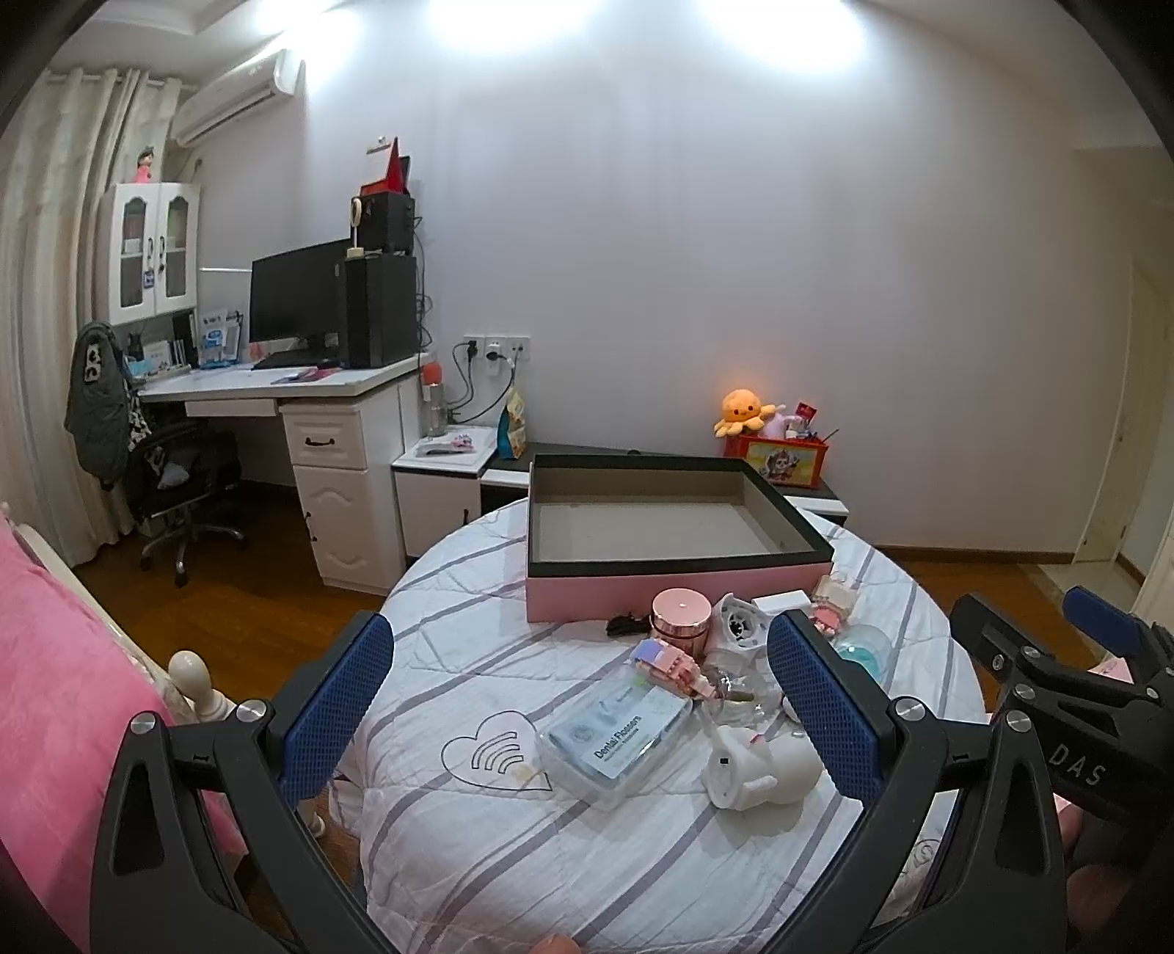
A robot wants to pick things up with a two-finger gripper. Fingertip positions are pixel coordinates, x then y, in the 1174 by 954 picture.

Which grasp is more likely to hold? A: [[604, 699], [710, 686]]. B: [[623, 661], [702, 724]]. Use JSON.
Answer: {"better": "B", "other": "slips"}

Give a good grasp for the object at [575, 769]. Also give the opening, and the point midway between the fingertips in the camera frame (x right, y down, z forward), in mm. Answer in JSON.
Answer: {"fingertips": [[591, 693], [683, 758]], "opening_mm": 78, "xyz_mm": [38, 155, 259]}

